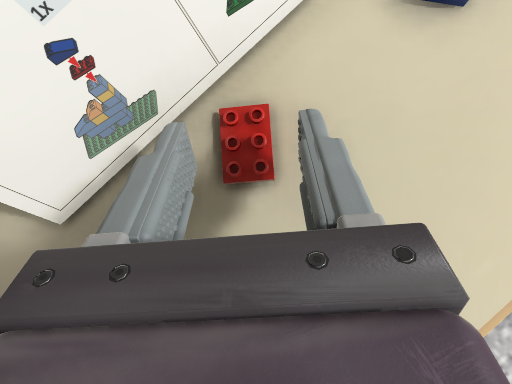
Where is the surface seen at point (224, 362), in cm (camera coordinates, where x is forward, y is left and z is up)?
(4.8, 0.5, -2.8)

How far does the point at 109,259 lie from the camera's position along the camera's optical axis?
68 mm

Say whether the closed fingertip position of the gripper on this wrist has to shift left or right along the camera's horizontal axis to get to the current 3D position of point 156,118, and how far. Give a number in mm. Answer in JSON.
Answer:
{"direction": "left", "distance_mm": 55}

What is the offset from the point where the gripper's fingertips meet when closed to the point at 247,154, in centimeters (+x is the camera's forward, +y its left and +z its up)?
(2.9, -0.1, -0.3)

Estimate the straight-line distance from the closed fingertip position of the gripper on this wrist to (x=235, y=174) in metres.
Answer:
0.030

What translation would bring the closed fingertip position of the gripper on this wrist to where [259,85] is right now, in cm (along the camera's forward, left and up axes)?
(3.9, -0.8, 4.3)

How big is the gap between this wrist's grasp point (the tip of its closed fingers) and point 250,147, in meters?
0.030

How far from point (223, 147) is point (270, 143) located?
29 mm

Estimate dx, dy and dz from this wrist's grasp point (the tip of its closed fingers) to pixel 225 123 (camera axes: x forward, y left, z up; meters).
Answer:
(0.031, 0.013, 0.016)

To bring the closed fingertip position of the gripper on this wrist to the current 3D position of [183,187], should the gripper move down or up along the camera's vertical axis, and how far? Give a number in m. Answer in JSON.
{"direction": "down", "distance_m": 0.024}

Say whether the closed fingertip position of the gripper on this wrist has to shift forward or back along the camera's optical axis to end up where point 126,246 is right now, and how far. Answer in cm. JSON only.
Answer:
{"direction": "back", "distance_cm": 8.0}

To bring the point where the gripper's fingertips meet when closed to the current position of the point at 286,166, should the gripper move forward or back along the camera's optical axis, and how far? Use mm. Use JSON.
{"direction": "forward", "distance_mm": 33}

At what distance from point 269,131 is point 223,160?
3.3 centimetres

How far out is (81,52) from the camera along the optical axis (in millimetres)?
140

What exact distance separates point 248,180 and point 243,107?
0.046 meters

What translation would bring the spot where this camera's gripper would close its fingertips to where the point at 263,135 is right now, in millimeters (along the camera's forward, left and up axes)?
(25, -10, 7)

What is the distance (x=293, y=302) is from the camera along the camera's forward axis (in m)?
0.055

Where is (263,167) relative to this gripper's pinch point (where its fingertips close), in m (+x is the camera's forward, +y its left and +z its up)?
(0.027, -0.010, -0.012)

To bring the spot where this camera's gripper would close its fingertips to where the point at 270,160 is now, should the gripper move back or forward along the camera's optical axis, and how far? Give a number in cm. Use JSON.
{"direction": "forward", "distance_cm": 2.8}

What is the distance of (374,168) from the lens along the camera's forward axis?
179 mm
